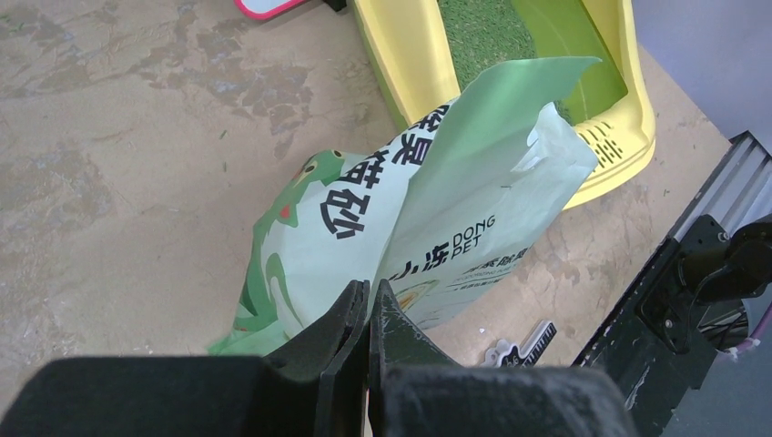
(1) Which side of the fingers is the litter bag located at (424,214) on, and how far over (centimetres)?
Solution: I'd say 2.0cm right.
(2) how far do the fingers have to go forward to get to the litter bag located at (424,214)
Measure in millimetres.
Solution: 21mm along the approach axis.
